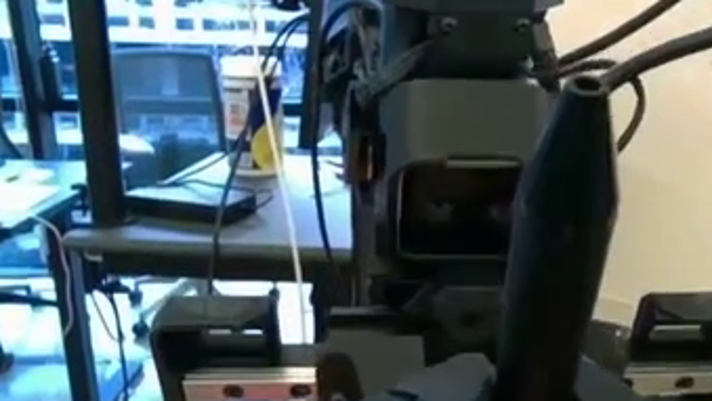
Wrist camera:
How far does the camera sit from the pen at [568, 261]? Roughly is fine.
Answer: About 8cm
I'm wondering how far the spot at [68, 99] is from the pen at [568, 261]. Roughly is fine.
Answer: About 360cm
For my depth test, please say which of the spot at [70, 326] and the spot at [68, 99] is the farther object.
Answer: The spot at [68, 99]
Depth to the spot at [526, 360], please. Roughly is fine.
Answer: About 8cm
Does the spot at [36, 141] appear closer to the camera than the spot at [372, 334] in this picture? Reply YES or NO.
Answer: NO
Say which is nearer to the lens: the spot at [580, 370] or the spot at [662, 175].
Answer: The spot at [580, 370]
